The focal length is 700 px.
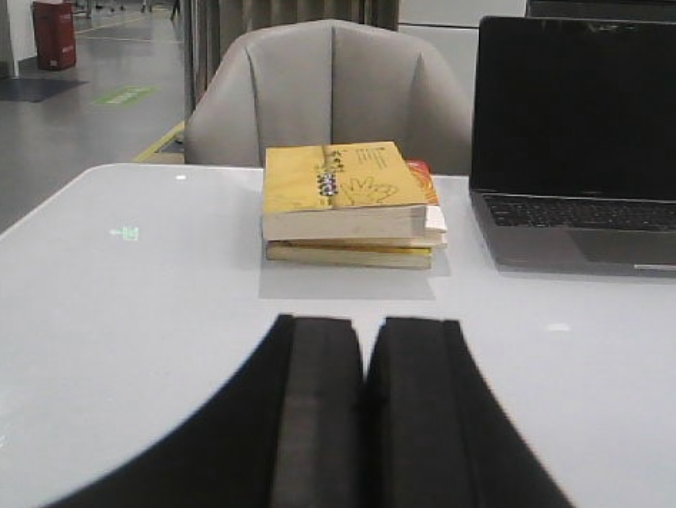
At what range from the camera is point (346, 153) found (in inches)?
29.37

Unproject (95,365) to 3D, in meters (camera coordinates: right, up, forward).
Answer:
(-0.163, -0.074, 0.489)

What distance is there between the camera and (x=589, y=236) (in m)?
0.698

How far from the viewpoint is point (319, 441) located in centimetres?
8.2

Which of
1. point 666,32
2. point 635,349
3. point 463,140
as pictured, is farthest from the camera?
point 463,140

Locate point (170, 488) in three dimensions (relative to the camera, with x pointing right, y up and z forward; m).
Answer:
(-0.016, -0.022, 0.069)

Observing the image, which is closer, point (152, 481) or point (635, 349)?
point (152, 481)

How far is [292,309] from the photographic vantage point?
22.35 inches

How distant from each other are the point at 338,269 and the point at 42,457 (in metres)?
0.300

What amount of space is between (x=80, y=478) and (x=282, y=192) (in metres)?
0.317

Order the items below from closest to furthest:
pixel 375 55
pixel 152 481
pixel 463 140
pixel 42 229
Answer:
pixel 152 481, pixel 42 229, pixel 463 140, pixel 375 55

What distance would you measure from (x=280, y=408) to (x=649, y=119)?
0.820 m

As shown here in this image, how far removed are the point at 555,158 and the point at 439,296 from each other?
316 mm

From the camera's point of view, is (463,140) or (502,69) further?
(463,140)

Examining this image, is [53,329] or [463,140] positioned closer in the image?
[53,329]

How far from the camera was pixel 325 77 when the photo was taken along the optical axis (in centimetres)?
117.7

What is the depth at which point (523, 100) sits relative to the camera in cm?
79.6

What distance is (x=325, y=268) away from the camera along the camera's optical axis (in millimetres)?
641

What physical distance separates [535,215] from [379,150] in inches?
7.20

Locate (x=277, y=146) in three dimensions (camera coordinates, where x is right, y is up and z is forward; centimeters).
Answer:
(-9.9, 17.7, 115.5)

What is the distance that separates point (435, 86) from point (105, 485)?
1106 mm

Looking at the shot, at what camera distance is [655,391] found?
18.58 inches

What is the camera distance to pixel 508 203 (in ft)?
2.572
